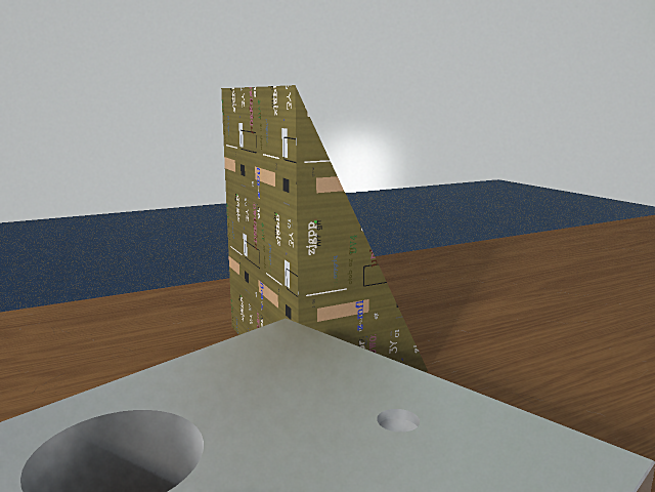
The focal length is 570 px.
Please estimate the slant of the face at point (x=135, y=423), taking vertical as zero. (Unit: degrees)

0

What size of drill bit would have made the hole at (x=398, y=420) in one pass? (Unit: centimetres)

1.3

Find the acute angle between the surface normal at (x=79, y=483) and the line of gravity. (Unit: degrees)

90

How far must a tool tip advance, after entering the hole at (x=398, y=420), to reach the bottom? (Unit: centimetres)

0.3

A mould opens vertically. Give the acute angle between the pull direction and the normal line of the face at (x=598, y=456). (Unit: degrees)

0

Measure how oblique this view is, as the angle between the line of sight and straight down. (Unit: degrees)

75

